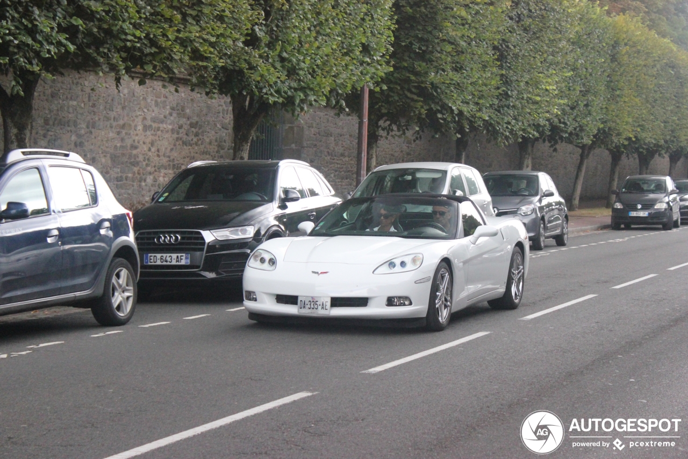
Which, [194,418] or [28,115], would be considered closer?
[194,418]

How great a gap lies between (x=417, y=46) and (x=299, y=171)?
9985mm

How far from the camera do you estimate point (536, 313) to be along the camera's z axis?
34.9ft

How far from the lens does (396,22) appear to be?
2317 centimetres

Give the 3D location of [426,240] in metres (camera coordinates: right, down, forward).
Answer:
(0.84, 0.11, 9.34)

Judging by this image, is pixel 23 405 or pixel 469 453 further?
pixel 23 405

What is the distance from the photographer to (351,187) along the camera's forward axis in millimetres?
34094

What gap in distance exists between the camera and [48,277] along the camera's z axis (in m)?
8.40

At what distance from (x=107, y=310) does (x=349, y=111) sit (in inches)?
590

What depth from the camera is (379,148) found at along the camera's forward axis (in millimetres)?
34688

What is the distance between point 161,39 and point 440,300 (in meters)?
6.82

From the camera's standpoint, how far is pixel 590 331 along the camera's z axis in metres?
9.30

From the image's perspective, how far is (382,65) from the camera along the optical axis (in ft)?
67.9

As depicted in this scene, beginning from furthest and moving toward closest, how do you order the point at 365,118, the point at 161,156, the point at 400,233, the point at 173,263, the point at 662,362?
the point at 161,156 → the point at 365,118 → the point at 173,263 → the point at 400,233 → the point at 662,362

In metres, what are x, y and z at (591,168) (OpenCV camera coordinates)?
(15.90, -3.94, 59.19)

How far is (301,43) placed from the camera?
1719 centimetres

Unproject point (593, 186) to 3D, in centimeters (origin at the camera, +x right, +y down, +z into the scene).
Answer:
(1620, -276, 5994)

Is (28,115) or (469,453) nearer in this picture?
(469,453)

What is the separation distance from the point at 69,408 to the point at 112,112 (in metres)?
18.3

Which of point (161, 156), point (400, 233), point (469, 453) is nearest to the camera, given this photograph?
point (469, 453)

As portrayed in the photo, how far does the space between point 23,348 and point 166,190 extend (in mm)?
5292

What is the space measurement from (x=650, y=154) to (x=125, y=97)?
1495 inches

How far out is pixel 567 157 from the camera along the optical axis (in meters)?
54.4
